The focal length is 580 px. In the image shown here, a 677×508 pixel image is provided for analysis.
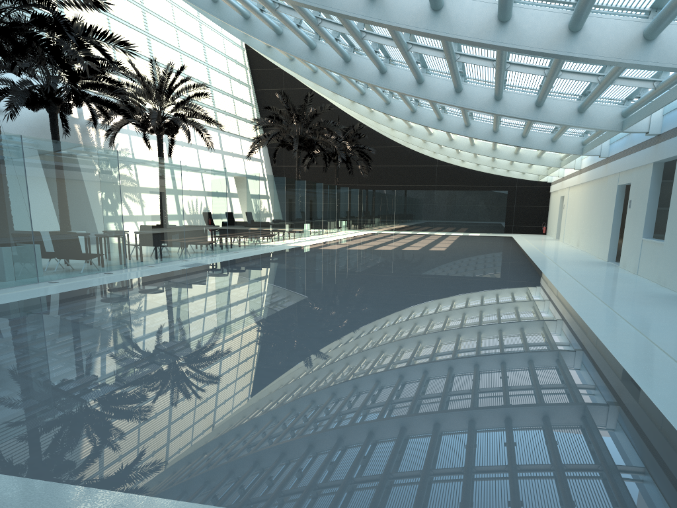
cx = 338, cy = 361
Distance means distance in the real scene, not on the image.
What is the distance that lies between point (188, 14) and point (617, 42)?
30.2 metres

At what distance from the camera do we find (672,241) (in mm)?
11668

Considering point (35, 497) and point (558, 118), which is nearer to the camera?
point (35, 497)

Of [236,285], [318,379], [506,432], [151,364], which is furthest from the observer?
[236,285]

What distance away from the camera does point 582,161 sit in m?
24.3

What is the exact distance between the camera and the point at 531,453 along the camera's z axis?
3.76 m

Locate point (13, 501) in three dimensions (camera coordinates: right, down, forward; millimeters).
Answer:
(-1702, 735, 3019)

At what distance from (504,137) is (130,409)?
60.3 ft

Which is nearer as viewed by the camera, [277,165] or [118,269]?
[118,269]

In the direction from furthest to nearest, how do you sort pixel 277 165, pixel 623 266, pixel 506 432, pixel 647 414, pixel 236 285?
pixel 277 165 > pixel 623 266 > pixel 236 285 > pixel 647 414 > pixel 506 432

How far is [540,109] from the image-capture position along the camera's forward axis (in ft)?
44.4

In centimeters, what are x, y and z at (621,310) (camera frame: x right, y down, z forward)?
(442, -79, 901)

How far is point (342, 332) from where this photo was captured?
24.0 ft

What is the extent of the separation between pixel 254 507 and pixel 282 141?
91.0 feet

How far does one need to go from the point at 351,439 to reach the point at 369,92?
19.0 m

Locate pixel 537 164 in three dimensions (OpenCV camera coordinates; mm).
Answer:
(8587, -8480, 24831)

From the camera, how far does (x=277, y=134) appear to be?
2702 centimetres

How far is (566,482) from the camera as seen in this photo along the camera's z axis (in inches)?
133

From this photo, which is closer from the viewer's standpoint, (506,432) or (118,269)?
(506,432)

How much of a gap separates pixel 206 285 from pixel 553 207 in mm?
29020

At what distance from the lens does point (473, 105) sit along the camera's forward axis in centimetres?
1387

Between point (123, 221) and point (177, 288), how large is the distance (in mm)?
3613

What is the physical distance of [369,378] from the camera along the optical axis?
5349 mm
